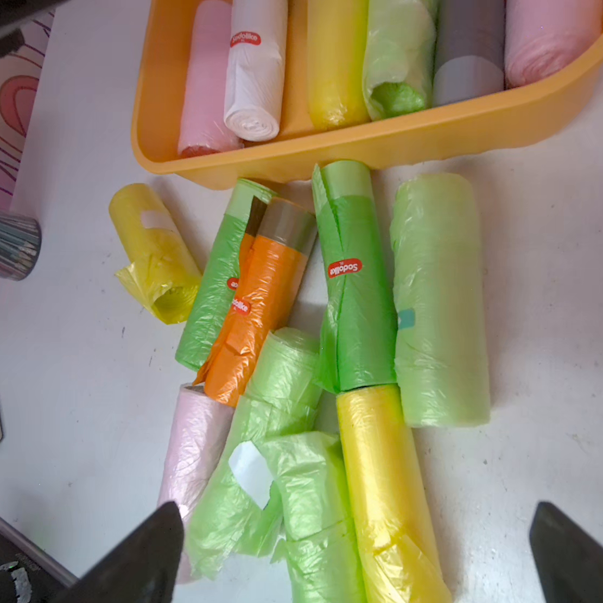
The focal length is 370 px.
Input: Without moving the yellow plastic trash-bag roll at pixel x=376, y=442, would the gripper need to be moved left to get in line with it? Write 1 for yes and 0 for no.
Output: 0
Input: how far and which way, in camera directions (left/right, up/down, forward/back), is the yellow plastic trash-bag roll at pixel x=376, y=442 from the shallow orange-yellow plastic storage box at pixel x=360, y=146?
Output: 0.4 in to the right, 6.7 in down, 0.5 in back
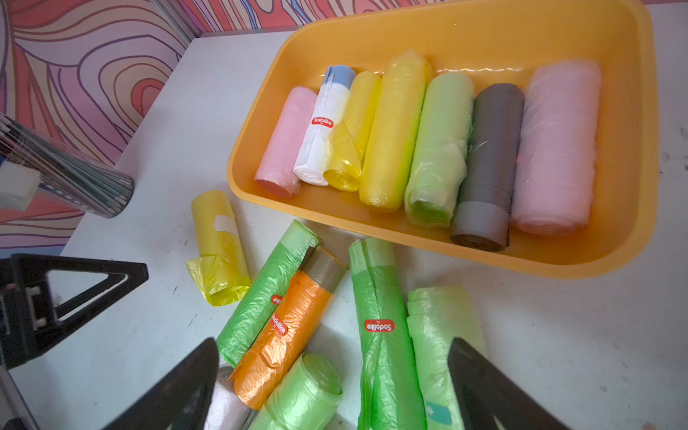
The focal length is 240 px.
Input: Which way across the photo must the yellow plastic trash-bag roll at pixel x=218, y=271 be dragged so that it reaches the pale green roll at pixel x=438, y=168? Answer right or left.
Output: right
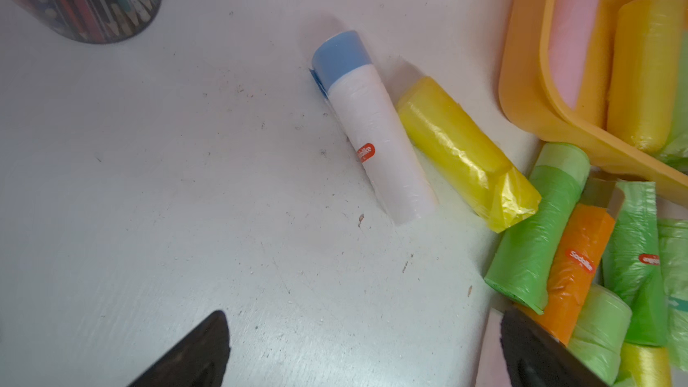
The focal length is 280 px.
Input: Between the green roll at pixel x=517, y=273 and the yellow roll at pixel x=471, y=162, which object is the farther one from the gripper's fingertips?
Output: the green roll
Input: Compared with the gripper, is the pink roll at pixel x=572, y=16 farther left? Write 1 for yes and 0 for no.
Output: 0
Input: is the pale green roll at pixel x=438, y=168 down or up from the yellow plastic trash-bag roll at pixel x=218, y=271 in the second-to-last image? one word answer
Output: up
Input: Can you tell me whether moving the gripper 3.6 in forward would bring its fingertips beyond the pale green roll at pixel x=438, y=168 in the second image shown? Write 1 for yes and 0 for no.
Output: 0
